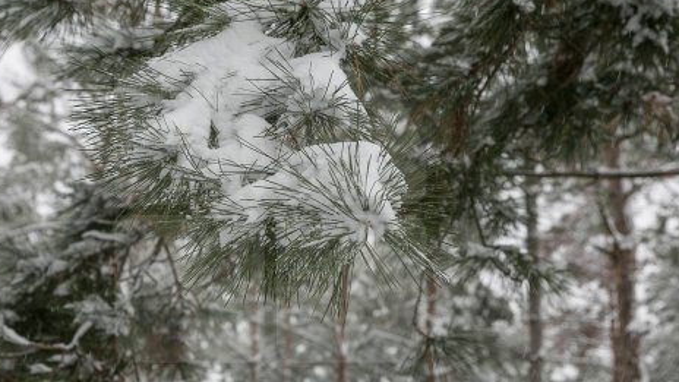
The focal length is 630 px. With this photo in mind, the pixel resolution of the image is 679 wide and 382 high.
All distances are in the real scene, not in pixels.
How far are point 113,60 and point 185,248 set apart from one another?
1.08 m

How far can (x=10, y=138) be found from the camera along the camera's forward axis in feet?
33.2

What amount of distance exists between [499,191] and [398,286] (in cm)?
213

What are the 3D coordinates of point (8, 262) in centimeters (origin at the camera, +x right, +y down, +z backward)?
(-203, 44, -362)

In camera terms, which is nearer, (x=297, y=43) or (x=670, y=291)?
(x=297, y=43)

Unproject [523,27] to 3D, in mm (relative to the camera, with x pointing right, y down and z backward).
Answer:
(661, -596, -2389)

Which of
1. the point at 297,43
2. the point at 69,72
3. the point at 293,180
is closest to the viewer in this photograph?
the point at 293,180

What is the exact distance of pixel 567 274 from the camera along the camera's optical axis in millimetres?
3460

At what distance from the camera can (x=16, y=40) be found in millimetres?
2507

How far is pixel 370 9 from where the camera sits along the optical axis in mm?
1466

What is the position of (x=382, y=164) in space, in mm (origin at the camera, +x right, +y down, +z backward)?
(75, -47, -1136)

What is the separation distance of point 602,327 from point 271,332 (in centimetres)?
569

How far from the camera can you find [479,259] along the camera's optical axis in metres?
2.99

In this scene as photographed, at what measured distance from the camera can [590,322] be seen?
11.2 meters

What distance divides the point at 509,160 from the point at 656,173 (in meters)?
0.76

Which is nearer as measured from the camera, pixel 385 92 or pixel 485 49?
pixel 485 49

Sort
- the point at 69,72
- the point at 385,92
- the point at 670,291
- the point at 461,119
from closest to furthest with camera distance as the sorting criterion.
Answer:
the point at 69,72 < the point at 461,119 < the point at 385,92 < the point at 670,291

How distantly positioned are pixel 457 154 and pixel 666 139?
6.25ft

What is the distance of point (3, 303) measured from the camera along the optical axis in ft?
10.8

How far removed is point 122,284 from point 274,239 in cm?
253

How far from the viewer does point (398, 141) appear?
1.31m

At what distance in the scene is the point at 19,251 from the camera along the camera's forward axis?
3.54m
